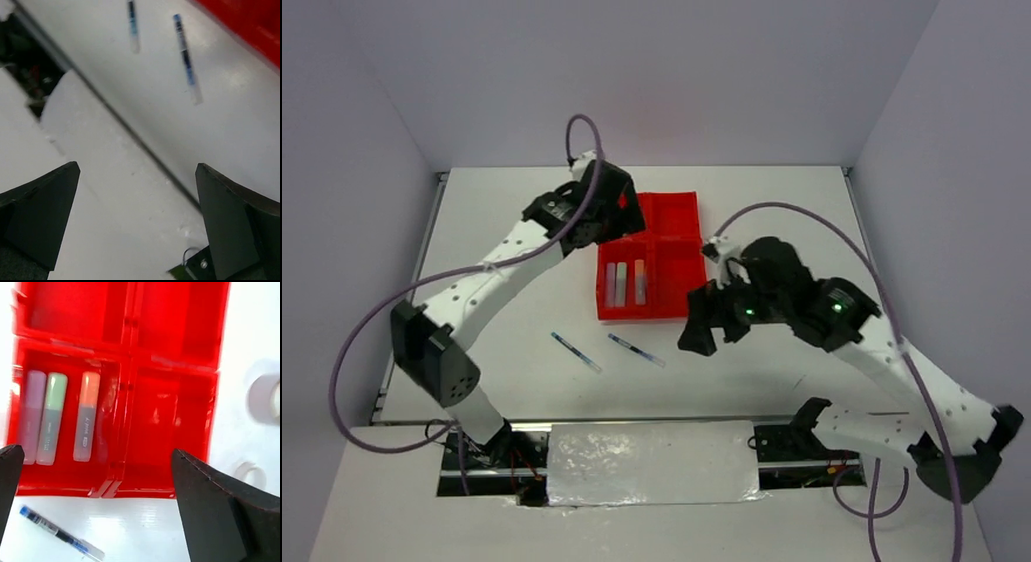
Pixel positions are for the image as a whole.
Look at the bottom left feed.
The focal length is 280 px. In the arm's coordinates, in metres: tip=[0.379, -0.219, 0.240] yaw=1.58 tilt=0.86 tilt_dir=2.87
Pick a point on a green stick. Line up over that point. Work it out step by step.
Green stick: at (52, 416)
Spot straight below the gripper: (50, 425)
Offset right in the image: about 0.002 m
Offset up in the image: about 0.011 m
Image right, in the arm's axes = (cos(yaw), sin(yaw)) = (cos(1.58), sin(1.58)) = (-0.009, 1.000)
Image up, in the arm's axes = (-sin(yaw), cos(yaw)) = (-1.000, -0.009)
Move = offset right * image right + offset up * image up = 0.002 * (-0.009, 1.000) + 0.011 * (-1.000, -0.009) = (-0.011, 0.002) m
Goal = tip + move = (0.379, -0.219) + (-0.011, 0.002) = (0.368, -0.217) m
Length of the move = sqrt((-0.011)^2 + 0.002^2) = 0.011 m
Lined up to begin with (within 0.02 m)? 0.011 < 0.02, so yes
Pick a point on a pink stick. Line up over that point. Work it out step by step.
Pink stick: at (32, 416)
Spot straight below the gripper: (50, 425)
Offset right in the image: about -0.022 m
Offset up in the image: about 0.011 m
Image right, in the arm's axes = (cos(yaw), sin(yaw)) = (cos(1.58), sin(1.58)) = (-0.009, 1.000)
Image up, in the arm's axes = (-sin(yaw), cos(yaw)) = (-1.000, -0.009)
Move = offset right * image right + offset up * image up = -0.022 * (-0.009, 1.000) + 0.011 * (-1.000, -0.009) = (-0.011, -0.022) m
Goal = tip + move = (0.379, -0.219) + (-0.011, -0.022) = (0.368, -0.241) m
Length of the move = sqrt((-0.011)^2 + (-0.022)^2) = 0.025 m
Lined up to begin with (within 0.02 m)? 0.025 >= 0.02, so no
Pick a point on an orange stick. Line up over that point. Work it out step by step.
Orange stick: at (86, 416)
Spot straight below the gripper: (50, 425)
Offset right in the image: about 0.046 m
Offset up in the image: about 0.011 m
Image right, in the arm's axes = (cos(yaw), sin(yaw)) = (cos(1.58), sin(1.58)) = (-0.009, 1.000)
Image up, in the arm's axes = (-sin(yaw), cos(yaw)) = (-1.000, -0.009)
Move = offset right * image right + offset up * image up = 0.046 * (-0.009, 1.000) + 0.011 * (-1.000, -0.009) = (-0.011, 0.046) m
Goal = tip + move = (0.379, -0.219) + (-0.011, 0.046) = (0.368, -0.173) m
Length of the move = sqrt((-0.011)^2 + 0.046^2) = 0.047 m
Lined up to begin with (within 0.02 m)? 0.047 >= 0.02, so no
